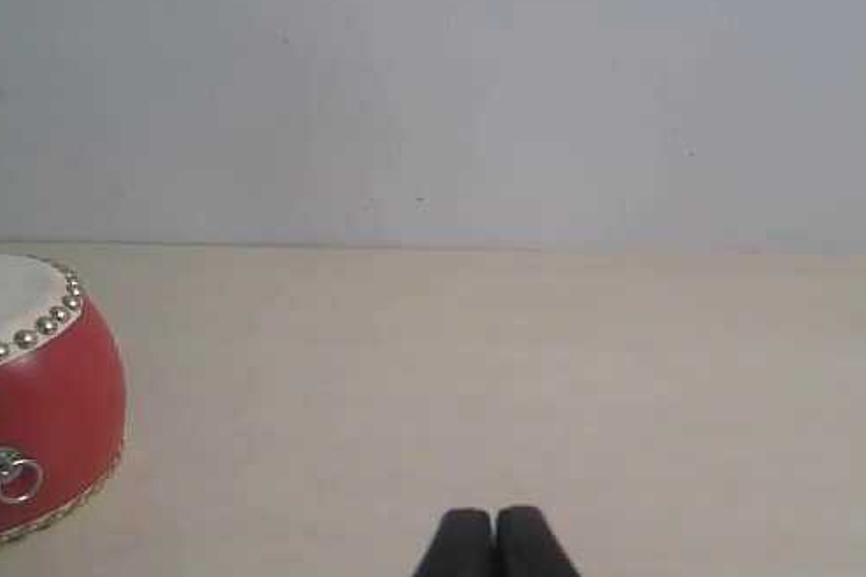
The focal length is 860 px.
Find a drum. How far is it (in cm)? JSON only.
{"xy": [23, 370], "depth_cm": 37.6}
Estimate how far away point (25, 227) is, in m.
0.723
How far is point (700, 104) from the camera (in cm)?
63.0
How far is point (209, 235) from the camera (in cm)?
71.5
